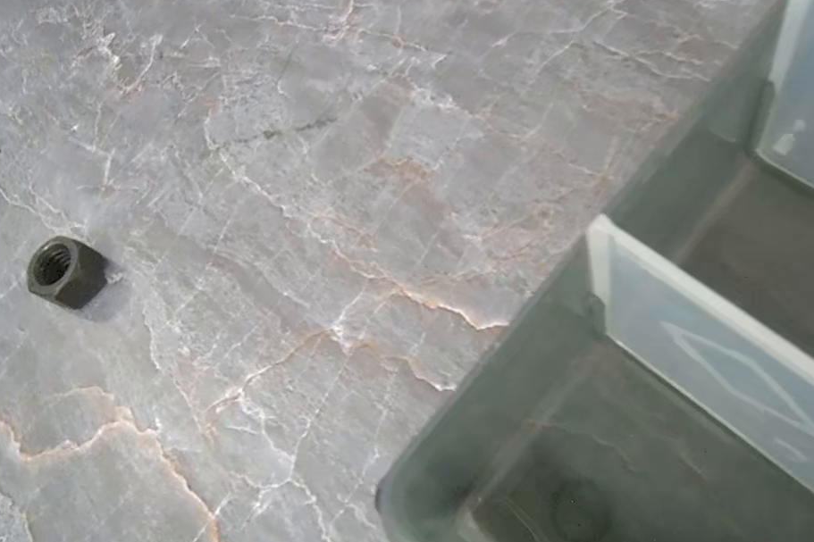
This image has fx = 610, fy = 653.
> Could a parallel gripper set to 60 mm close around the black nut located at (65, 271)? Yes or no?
yes
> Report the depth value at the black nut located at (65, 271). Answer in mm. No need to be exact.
approximately 214 mm
